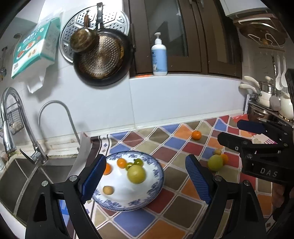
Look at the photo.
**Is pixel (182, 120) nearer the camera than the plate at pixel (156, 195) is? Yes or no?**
no

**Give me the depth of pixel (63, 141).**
~17 in

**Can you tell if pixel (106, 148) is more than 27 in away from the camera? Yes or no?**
no

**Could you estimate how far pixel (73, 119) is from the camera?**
~17 in

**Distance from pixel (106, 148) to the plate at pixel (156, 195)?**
~11 in

